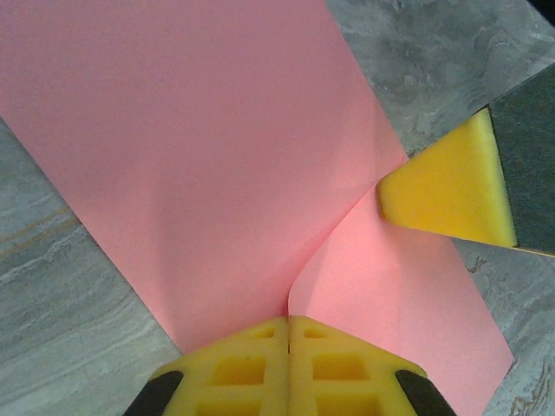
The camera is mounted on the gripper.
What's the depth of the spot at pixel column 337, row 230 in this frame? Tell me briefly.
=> About 10.8 cm from the camera.
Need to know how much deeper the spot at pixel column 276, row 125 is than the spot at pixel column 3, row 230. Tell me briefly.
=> Around 3.2 cm deeper.
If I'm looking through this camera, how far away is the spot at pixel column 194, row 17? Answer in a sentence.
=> The camera is 9.3 cm from the spot at pixel column 194, row 17.
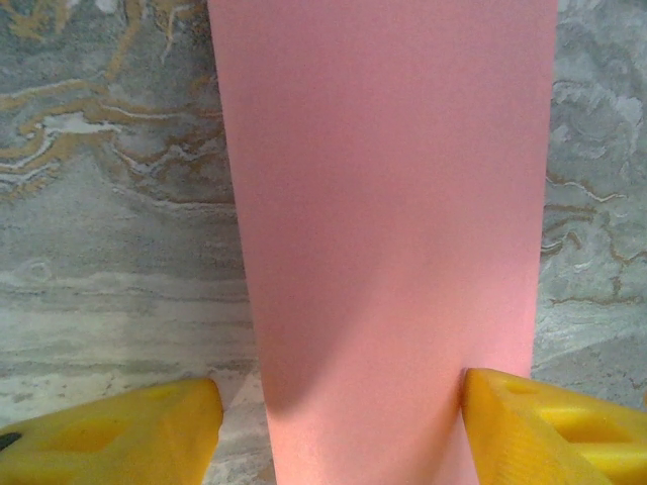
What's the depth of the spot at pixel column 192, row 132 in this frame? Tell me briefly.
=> About 7.6 cm from the camera.
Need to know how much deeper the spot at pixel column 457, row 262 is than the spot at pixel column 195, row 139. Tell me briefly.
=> Around 2.1 cm deeper.
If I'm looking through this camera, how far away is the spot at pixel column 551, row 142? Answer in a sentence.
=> The camera is 10.9 cm from the spot at pixel column 551, row 142.
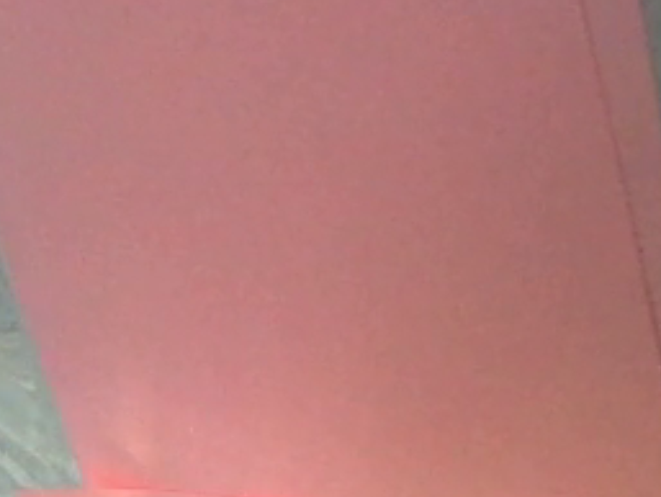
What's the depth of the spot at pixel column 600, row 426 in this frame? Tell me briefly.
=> About 6.5 cm from the camera.
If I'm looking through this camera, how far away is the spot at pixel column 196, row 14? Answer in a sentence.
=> The camera is 8.5 cm from the spot at pixel column 196, row 14.
